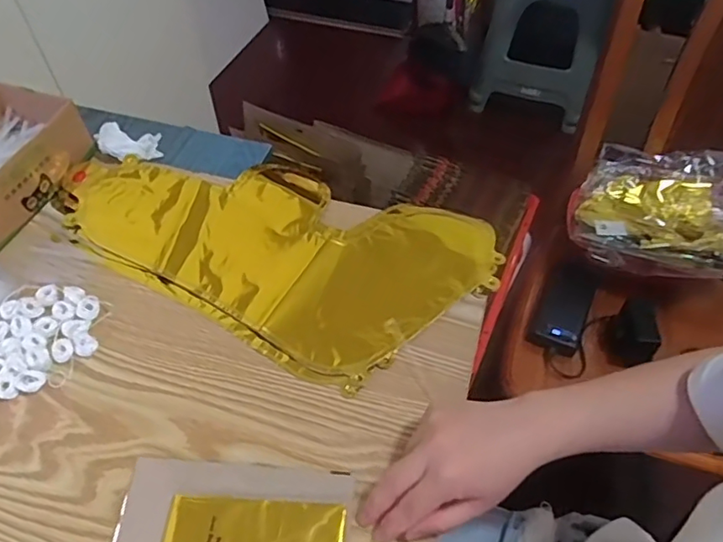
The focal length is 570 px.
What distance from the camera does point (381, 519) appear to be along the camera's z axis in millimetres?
396

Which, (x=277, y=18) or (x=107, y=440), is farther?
(x=277, y=18)

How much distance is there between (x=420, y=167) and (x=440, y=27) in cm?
115.6

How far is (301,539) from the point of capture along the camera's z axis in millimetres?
391

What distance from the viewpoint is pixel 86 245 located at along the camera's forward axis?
1.839 feet

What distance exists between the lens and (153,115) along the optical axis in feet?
5.12

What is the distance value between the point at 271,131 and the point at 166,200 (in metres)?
0.28

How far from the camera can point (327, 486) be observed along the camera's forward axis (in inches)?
16.62

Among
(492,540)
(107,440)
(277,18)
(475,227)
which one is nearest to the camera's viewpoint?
(107,440)

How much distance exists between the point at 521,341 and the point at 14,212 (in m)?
0.71

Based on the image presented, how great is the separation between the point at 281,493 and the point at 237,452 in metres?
0.05

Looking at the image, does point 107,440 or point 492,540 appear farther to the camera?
point 492,540

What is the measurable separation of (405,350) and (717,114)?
99.9 cm

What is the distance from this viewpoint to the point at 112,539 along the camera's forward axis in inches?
15.73

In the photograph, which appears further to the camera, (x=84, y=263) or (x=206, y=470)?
(x=84, y=263)

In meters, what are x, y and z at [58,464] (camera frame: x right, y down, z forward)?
(-0.235, 0.150, 0.432)

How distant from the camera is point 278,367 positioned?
0.49 m

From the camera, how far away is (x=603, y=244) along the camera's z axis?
2.982 feet

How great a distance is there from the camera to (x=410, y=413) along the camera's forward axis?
45.9cm

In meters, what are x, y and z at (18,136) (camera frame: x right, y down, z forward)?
(-0.385, -0.151, 0.623)

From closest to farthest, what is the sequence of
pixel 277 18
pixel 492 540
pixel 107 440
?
pixel 107 440 → pixel 492 540 → pixel 277 18

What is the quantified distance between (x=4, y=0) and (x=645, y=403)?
1083 millimetres

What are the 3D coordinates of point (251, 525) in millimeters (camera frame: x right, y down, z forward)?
(-78, 180, 398)
